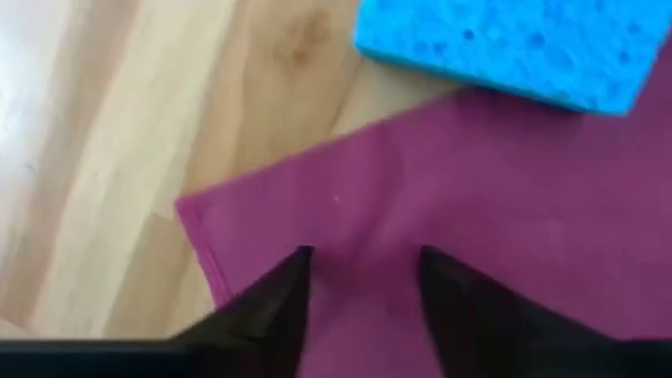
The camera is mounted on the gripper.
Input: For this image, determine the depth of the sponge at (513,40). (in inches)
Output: roughly 3.0 in
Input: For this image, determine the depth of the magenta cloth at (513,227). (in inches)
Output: roughly 4.1 in
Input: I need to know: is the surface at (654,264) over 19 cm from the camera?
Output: no
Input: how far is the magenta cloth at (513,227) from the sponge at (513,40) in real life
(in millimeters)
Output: roughly 52 mm
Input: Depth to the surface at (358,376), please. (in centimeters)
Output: roughly 11.6 cm
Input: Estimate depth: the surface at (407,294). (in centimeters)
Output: roughly 11.1 cm
